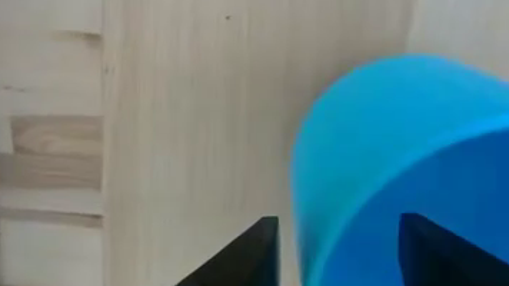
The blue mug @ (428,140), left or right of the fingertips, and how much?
1.6 centimetres to the right
